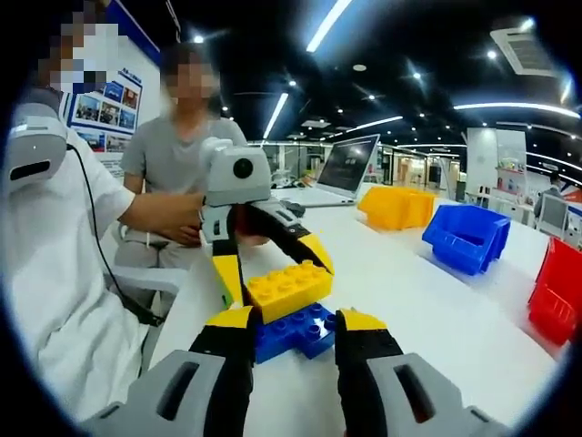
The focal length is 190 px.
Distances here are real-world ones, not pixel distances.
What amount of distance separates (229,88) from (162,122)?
396.3 centimetres

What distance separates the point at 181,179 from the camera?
558 millimetres

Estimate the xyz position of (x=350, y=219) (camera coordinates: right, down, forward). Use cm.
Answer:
(13.1, -0.2, 43.9)

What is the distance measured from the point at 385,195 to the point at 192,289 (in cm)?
38.6

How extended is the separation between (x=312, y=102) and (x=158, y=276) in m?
4.858

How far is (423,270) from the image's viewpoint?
0.208 m

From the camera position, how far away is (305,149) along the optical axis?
211.05 inches

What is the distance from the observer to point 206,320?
140 millimetres

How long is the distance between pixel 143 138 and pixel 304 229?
63.2 centimetres

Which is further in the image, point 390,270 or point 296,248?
point 390,270

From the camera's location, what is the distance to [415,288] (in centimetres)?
17.6

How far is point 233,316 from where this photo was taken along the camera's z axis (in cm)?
9.2

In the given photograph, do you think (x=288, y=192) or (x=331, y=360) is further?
(x=288, y=192)

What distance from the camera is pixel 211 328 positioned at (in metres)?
0.075

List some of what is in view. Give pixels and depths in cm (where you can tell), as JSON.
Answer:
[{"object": "yellow bin", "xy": [396, 206], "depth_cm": 34.8}, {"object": "blue bin", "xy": [464, 238]}, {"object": "red bin", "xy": [555, 291]}, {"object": "grey-shirted person", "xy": [177, 150], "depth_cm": 51.1}]

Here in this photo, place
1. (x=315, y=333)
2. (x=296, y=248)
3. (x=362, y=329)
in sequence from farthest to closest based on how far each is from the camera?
(x=296, y=248) > (x=315, y=333) > (x=362, y=329)

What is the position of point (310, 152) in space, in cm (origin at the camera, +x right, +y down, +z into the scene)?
(45.6, -199.6, 537.0)

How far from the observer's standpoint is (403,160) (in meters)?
4.703
